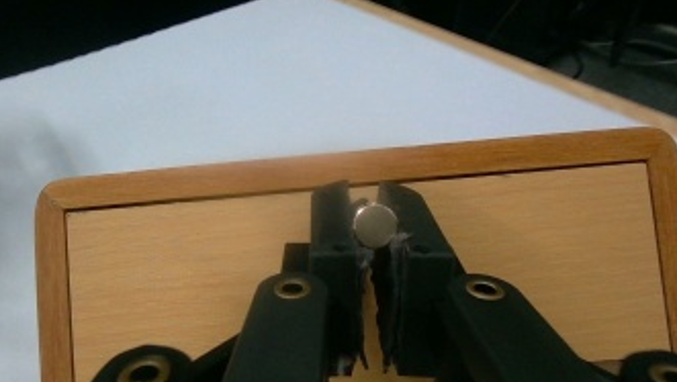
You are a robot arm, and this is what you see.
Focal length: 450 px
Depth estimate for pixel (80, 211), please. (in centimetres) 10.4 cm.
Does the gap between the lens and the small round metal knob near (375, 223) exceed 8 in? Nope.
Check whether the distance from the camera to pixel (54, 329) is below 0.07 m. Nope.
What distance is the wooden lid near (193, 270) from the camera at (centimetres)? 10.6 cm.
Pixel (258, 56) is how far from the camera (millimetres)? 451 mm.
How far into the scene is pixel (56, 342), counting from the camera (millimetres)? 97 mm.
